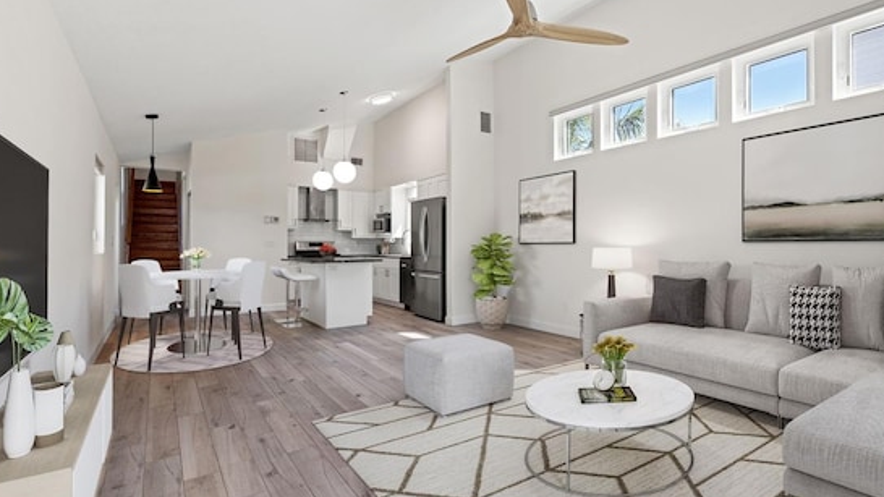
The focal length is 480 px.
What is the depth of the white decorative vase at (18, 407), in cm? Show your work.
Edges: (18, 367), (18, 458)
Real span ≈ 28.9 cm
Span in the image = 458 - 367 = 91 px
Depth = focal length · real span / span in the image = 480 · 28.9 / 91 = 152.4 cm
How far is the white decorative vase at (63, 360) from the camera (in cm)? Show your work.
Edges: (69, 330), (62, 384)
Real span ≈ 23.7 cm
Span in the image = √((69 - 62)² + (384 - 330)²) = 54 px
Depth = focal length · real span / span in the image = 480 · 23.7 / 54 = 210.7 cm
